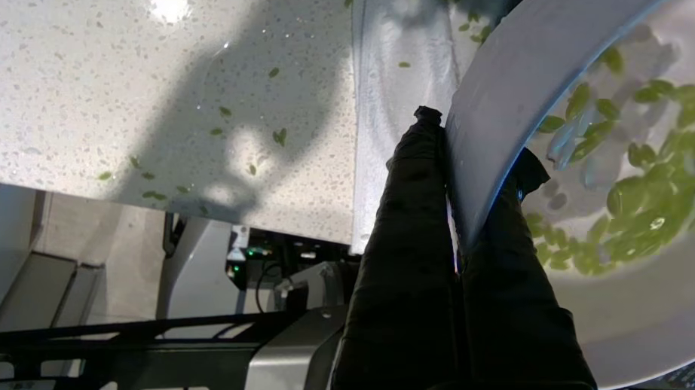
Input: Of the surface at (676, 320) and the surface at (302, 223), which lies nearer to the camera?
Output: the surface at (676, 320)
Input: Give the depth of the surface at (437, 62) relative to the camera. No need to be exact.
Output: approx. 358 mm
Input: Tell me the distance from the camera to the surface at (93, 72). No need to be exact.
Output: approx. 319 mm
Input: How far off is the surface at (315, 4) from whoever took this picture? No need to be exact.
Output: approx. 323 mm
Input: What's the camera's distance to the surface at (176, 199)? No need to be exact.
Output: approx. 378 mm
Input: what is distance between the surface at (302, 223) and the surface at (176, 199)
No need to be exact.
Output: approx. 98 mm
